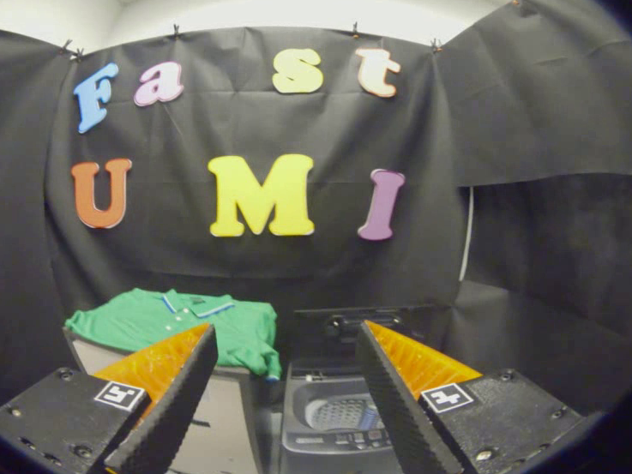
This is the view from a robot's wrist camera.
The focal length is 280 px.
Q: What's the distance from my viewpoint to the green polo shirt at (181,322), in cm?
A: 49.2 cm from the camera.
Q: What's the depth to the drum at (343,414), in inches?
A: The drum at (343,414) sits about 25.7 in away.
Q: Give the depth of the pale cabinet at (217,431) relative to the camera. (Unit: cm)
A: 40.1 cm.
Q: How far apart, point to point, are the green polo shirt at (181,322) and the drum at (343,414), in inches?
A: I'd say 21.6 in.
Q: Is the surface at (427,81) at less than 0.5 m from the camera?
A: No.
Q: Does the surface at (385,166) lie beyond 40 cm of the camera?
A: Yes.
